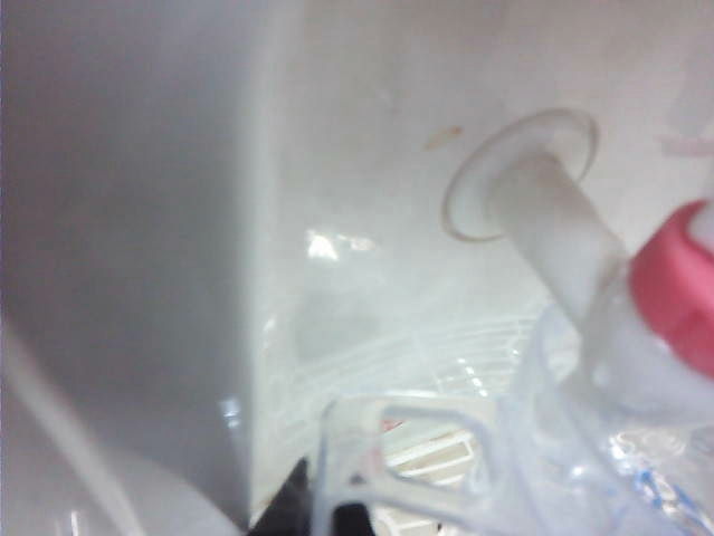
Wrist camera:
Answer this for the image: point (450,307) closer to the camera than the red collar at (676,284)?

No

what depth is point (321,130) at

It's roughly 7.9 cm from the lens.

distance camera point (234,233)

I'd say 8.6 cm.

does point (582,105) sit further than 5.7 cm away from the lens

Yes

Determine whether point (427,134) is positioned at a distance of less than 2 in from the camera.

No

